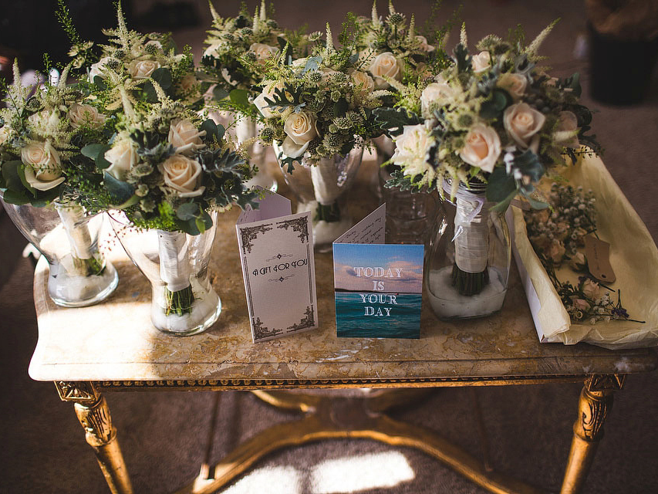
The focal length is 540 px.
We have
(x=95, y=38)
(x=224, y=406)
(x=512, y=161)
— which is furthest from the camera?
(x=95, y=38)

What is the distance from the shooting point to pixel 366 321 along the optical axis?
43.7 inches

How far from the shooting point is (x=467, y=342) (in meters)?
1.12

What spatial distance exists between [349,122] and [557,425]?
1.24 m

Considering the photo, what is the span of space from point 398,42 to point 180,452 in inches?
52.8

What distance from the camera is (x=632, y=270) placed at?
1.22 m

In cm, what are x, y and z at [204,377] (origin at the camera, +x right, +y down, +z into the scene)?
(-25, 26, 108)

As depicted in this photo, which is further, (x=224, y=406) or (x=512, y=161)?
(x=224, y=406)

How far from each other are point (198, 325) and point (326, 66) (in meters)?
0.60

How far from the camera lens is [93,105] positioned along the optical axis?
1077 millimetres

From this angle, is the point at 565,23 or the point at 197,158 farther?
the point at 565,23

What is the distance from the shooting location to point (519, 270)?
4.14 feet

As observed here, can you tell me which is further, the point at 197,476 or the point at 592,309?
the point at 197,476

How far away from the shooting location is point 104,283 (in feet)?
4.19

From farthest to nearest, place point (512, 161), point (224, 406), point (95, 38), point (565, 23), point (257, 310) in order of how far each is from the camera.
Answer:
point (565, 23), point (95, 38), point (224, 406), point (257, 310), point (512, 161)

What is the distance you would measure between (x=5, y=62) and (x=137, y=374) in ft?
5.53

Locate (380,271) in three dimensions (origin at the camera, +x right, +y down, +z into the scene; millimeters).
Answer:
(98, 46, 1032)

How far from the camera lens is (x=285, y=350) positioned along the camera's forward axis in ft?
3.68

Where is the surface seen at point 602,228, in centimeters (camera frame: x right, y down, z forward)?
(68, -5, 135)

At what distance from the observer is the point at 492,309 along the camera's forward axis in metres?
1.15

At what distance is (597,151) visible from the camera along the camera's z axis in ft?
3.18

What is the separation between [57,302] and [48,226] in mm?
185

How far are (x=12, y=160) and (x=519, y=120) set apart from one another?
0.88 metres
